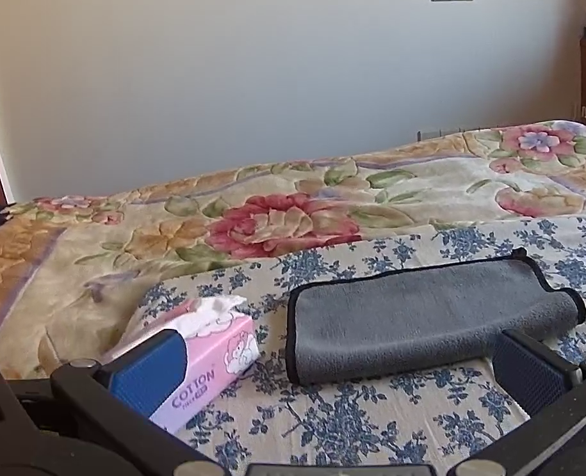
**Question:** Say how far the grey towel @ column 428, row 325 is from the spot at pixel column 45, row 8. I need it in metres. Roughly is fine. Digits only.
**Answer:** 1.82

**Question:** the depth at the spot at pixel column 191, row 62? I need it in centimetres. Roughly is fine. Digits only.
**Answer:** 165

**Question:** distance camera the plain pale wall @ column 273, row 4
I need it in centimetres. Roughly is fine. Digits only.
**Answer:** 157

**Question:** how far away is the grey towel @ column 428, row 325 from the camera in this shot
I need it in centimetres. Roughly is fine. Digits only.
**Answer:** 46

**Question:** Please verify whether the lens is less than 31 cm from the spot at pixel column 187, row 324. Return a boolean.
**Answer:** False

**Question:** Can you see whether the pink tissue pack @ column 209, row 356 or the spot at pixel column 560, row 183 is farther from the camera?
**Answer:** spot at pixel column 560, row 183

